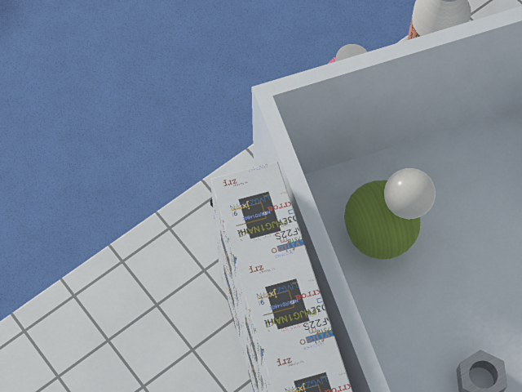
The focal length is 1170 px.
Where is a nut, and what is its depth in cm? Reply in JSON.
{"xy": [485, 363], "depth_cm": 101.0}
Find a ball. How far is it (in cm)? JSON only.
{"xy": [409, 193], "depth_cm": 97.3}
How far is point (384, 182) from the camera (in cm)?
103.1
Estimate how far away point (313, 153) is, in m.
1.068
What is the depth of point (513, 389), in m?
1.014
